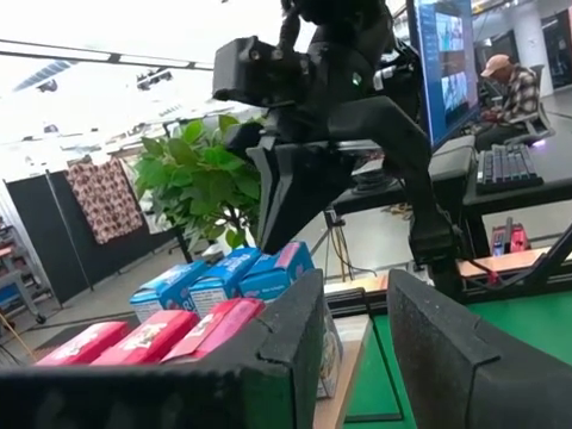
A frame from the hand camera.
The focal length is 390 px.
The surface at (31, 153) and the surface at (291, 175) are 526.6 cm apart.
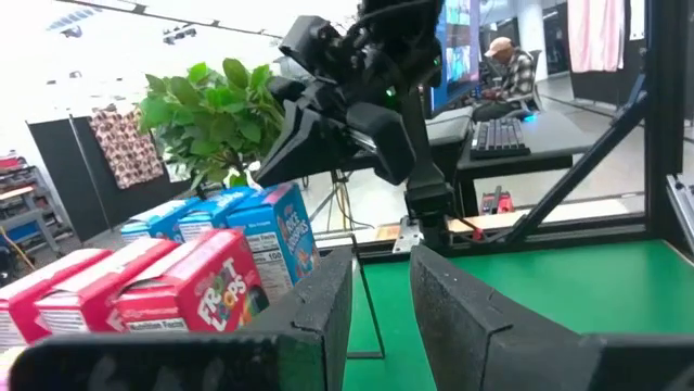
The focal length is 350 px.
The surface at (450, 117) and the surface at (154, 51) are 454.1 cm apart.
